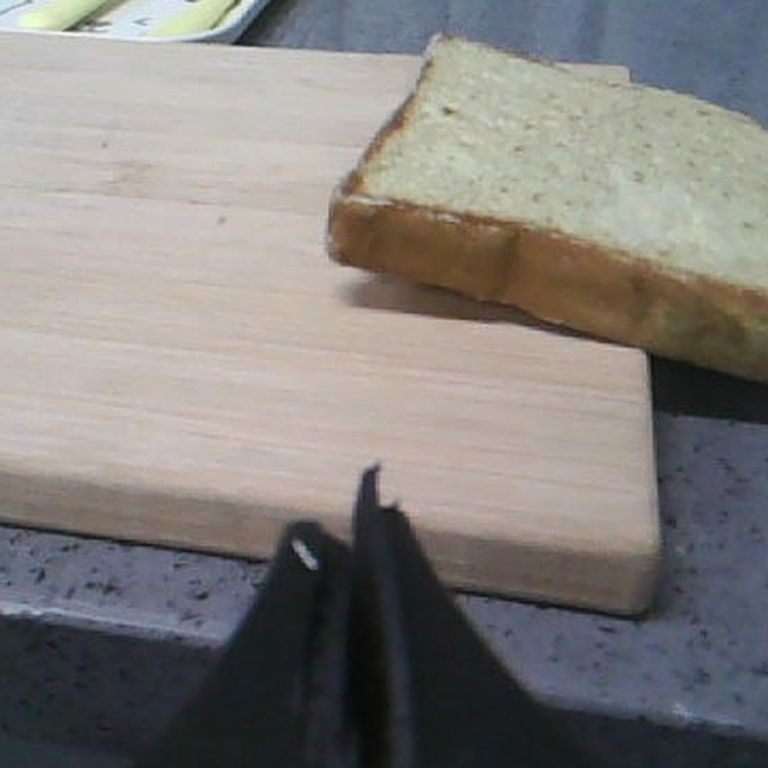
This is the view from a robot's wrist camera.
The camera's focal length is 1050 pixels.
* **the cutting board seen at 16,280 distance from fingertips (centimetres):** 16.5
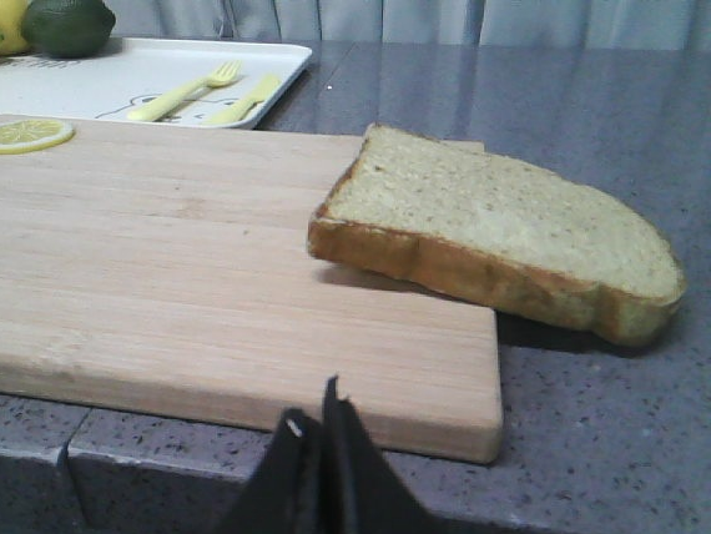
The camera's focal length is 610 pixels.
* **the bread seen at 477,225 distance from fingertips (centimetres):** 15.2
